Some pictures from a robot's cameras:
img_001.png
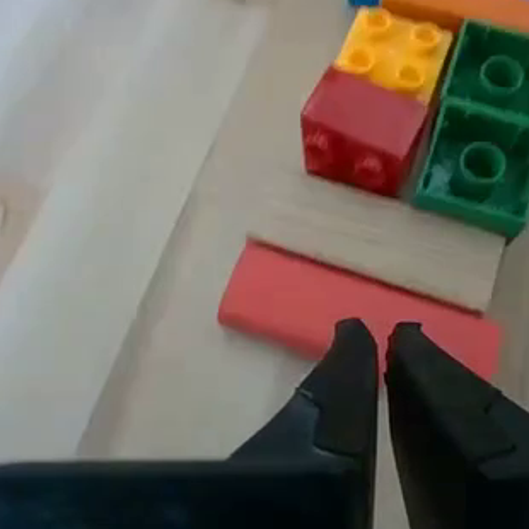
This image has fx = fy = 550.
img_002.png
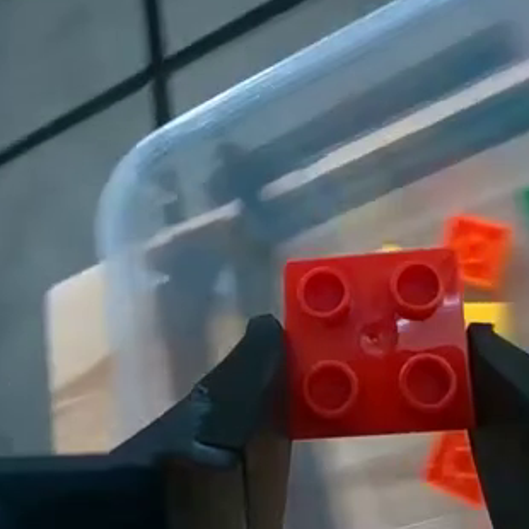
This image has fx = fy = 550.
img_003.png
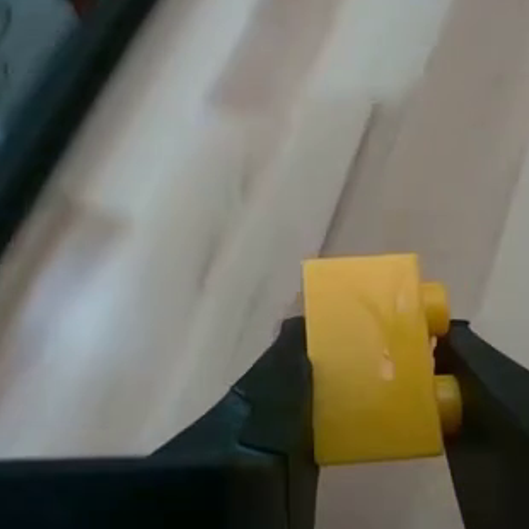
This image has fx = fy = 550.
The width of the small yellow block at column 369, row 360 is 2.0cm.
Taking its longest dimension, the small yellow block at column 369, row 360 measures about 3.3cm.
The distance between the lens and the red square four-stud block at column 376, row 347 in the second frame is 9.2cm.
